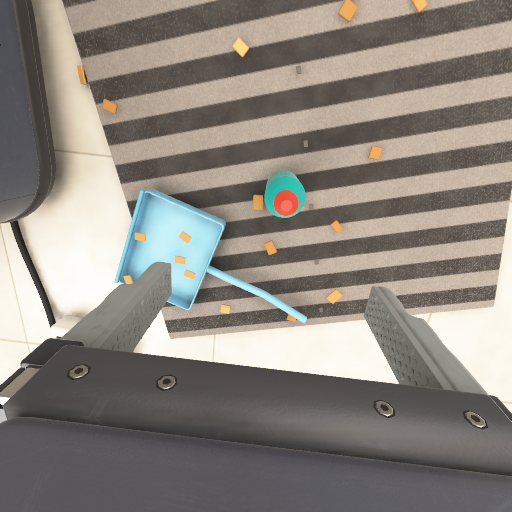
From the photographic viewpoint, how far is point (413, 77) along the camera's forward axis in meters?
0.492

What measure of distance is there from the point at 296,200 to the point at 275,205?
0.030m

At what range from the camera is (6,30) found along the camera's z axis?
41.7 centimetres

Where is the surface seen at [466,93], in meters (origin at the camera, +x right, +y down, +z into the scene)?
(0.363, -0.281, 0.495)

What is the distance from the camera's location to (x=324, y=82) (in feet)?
1.647

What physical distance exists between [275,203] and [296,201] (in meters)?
0.030

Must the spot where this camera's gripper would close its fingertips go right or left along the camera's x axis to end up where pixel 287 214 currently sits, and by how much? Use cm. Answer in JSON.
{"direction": "right", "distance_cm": 3.8}

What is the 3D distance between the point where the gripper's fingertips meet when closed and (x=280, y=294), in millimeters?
502

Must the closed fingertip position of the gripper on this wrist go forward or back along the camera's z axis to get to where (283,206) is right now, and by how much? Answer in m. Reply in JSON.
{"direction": "forward", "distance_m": 0.237}

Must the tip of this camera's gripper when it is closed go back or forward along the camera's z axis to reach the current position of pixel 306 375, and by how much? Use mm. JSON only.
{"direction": "back", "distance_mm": 90}

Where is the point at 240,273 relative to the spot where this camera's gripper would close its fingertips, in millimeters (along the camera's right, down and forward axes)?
(-42, 20, 482)

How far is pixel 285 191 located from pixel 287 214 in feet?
0.107

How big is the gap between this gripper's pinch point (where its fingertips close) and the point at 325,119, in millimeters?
464

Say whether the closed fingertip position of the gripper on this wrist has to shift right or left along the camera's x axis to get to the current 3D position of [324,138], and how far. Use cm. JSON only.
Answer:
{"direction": "right", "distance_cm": 12.0}

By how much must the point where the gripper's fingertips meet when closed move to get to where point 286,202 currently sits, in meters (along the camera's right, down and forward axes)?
(0.035, -0.093, 0.235)

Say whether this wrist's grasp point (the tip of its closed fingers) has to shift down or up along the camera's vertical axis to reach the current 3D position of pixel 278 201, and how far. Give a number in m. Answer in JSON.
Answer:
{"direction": "up", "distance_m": 0.096}

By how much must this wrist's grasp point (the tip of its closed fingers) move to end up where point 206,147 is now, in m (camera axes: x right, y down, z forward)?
(-0.103, -0.228, 0.390)

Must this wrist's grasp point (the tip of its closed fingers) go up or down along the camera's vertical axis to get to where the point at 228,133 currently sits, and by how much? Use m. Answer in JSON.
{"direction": "up", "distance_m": 0.250}

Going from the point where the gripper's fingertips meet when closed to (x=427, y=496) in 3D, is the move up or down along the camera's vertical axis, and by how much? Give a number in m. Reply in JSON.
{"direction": "down", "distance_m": 0.022}

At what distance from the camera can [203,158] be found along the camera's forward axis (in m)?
0.560
